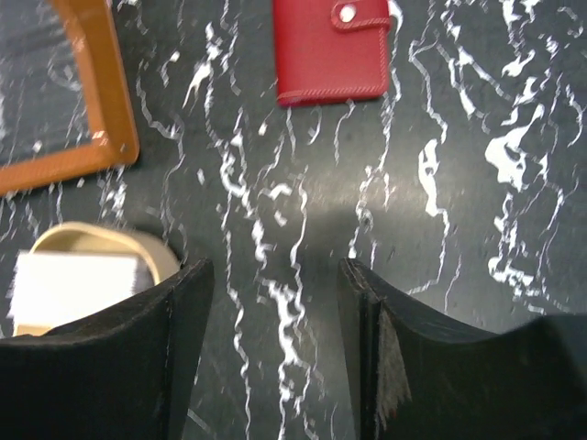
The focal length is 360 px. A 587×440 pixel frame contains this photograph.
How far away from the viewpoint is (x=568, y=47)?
241 mm

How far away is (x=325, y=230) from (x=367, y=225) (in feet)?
0.10

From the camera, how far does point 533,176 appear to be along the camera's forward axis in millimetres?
246

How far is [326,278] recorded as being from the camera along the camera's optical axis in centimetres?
26.6

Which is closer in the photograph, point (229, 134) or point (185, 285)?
point (185, 285)

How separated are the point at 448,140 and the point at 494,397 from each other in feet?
0.78

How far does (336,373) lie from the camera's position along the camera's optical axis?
0.27 metres

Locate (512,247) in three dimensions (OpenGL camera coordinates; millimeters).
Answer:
(152, -16, -249)

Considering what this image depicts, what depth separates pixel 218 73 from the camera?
10.73 inches

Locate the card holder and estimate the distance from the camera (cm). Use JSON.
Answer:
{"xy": [331, 50], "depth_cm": 24.3}

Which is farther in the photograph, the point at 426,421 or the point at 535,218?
the point at 535,218

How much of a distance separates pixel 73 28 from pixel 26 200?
0.480ft

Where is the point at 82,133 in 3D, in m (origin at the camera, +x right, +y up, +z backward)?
(-0.170, 0.072, -0.286)

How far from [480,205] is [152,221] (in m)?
0.24

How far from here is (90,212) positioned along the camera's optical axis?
289 mm

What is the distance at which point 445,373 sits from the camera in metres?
0.05

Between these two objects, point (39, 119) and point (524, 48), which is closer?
point (524, 48)

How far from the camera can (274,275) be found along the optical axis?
27.1 cm
